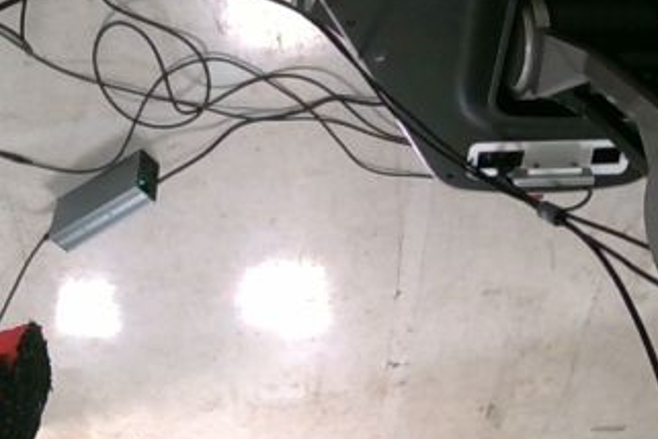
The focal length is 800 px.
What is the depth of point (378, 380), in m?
1.96
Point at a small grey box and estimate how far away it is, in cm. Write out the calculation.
Position in the image: (121, 189)
Edges: (50, 231), (156, 168)
Size in the image = √((156 - 50)² + (231 - 168)²) = 123 px
Physical size ≈ 21.8 cm
Distance from the camera = focal length × physical size / size in the image = 800 × 21.8 / 123 = 141.8 cm
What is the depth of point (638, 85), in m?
0.68
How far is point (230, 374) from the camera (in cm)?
191.5
